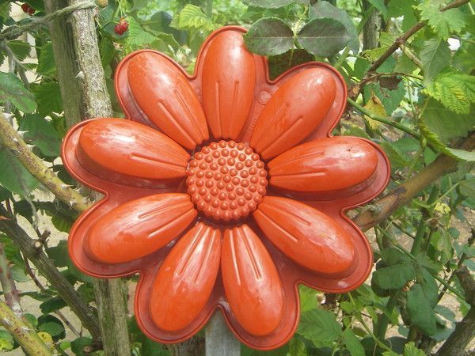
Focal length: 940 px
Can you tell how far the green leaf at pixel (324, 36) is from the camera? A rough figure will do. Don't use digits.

Eighty-four centimetres.

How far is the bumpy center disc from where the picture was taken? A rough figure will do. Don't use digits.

Eighty centimetres.

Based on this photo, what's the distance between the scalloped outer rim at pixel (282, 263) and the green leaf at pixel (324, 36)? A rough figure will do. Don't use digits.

Twenty-one centimetres.

